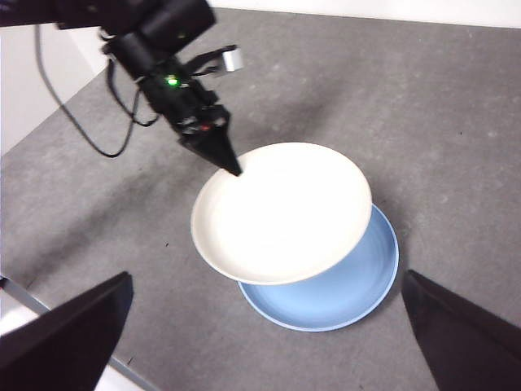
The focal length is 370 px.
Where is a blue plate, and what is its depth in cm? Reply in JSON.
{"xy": [328, 301], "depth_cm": 43.4}
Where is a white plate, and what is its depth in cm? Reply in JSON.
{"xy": [275, 224], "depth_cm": 41.3}
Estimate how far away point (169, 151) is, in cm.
65.5
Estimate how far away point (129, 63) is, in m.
0.347
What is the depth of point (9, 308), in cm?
52.1
